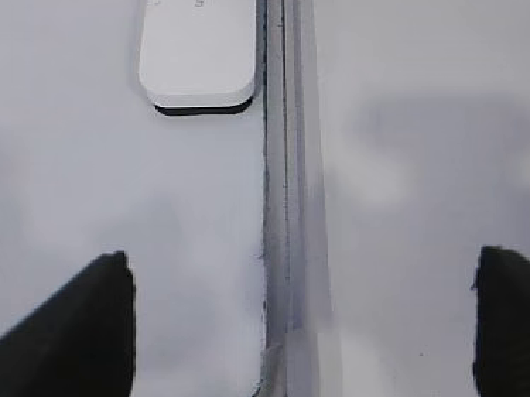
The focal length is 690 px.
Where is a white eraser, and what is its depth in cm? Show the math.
Location: (199, 33)
Opposite edges: (144, 21), (257, 23)
Apparent size = sqrt((257 - 144)**2 + (23 - 21)**2) = 113 px
True size ~ 6.2 cm
Distance from the camera = focal length * true size / apparent size = 690 * 6.2 / 113 = 37.9 cm
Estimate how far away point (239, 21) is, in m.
0.381
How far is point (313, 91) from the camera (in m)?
0.393
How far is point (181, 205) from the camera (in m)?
0.343
